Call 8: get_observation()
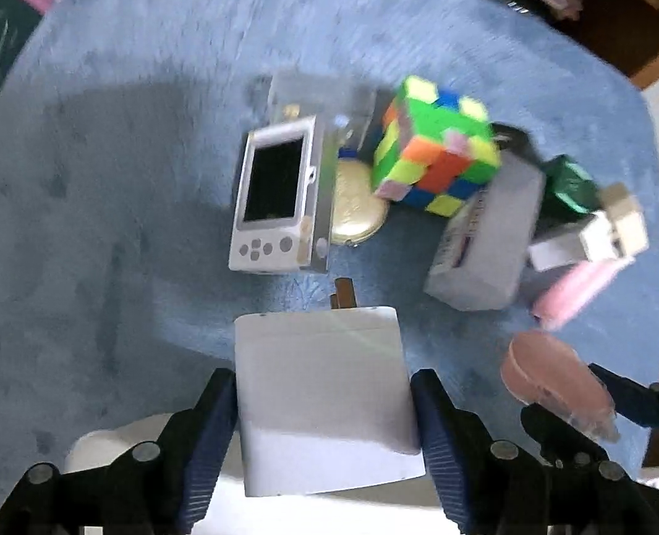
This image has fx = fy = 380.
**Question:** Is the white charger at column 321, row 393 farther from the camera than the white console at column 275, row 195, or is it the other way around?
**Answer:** The farther one is the white console.

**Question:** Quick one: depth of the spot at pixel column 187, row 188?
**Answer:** The depth is 9.5 inches.

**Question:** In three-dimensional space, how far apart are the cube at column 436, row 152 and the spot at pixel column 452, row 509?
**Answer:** roughly 7.0 inches

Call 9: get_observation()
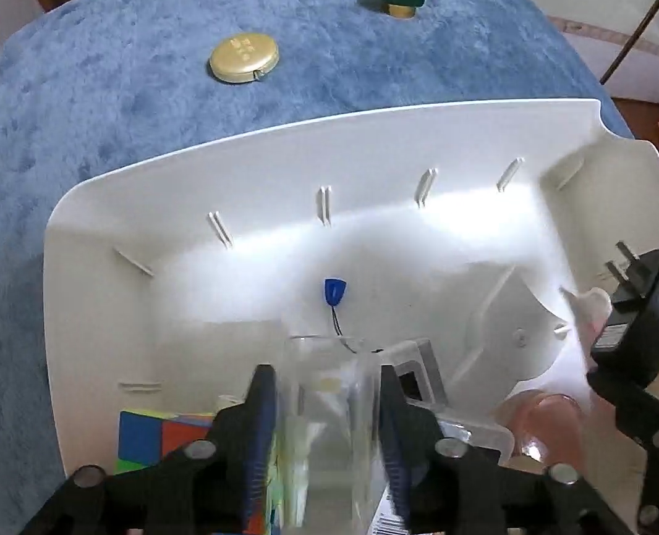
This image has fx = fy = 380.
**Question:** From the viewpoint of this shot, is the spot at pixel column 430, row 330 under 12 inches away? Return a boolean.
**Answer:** True

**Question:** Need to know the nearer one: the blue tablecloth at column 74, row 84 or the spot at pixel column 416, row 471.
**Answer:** The spot at pixel column 416, row 471 sits closer.

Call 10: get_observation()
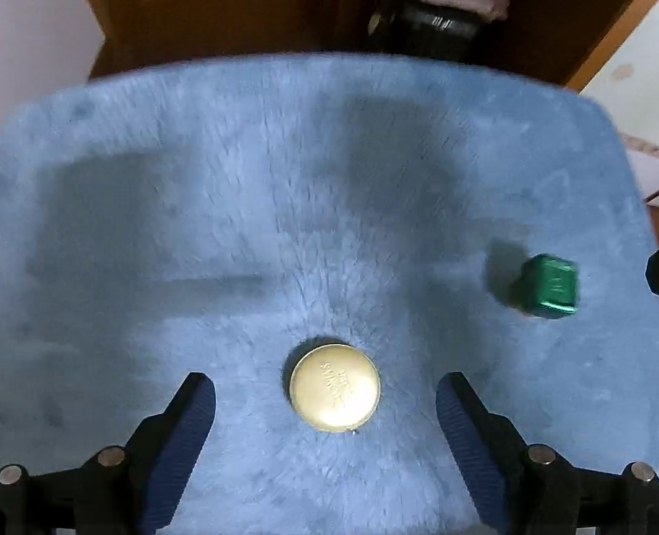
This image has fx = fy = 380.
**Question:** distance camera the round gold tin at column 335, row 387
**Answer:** The depth is 8.5 inches.

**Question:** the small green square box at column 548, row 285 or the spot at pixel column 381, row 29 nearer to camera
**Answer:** The small green square box at column 548, row 285 is the nearer one.

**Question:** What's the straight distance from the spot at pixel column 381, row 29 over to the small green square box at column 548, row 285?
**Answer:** Close to 35.0 inches.

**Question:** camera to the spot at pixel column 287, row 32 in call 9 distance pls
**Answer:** Its depth is about 11.0 inches.

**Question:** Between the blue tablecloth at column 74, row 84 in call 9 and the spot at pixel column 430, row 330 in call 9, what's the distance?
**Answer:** Around 14.3 inches, point to point.

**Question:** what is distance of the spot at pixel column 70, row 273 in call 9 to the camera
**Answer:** Roughly 5.5 inches from the viewpoint.

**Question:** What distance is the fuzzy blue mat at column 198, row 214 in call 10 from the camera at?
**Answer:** About 9.9 inches.

